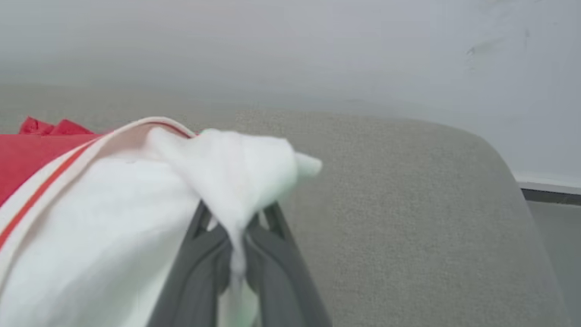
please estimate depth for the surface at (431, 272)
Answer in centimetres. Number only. 38.5
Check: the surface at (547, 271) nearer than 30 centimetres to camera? No
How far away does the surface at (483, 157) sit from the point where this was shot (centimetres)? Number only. 51.6
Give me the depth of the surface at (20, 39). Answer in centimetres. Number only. 63.1
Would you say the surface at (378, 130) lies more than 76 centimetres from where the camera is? No
